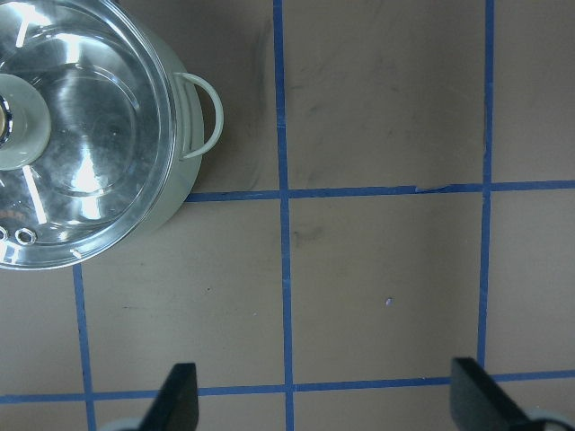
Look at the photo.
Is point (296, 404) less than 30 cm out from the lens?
no
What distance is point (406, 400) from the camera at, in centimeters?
about 51.7 cm
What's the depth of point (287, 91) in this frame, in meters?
about 0.466 m
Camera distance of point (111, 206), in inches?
about 14.7 in
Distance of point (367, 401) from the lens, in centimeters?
about 51.6 cm
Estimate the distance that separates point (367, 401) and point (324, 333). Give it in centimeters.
about 10.4 cm
